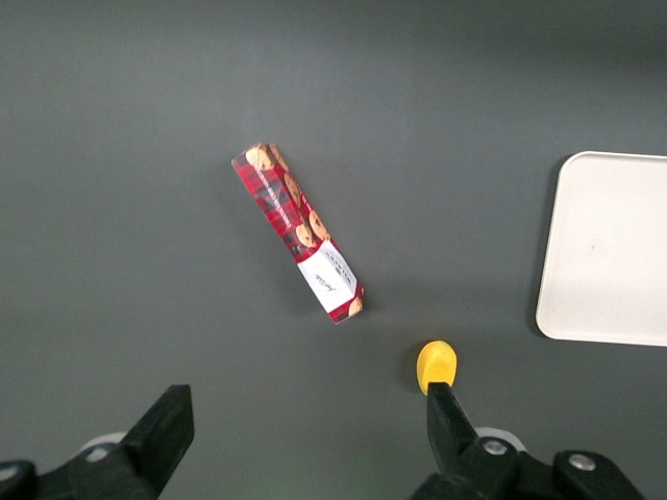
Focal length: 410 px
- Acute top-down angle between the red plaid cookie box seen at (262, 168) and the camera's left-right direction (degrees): 59
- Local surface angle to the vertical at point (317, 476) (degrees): 90
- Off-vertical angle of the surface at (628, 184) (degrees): 89
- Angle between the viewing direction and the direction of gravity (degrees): 10
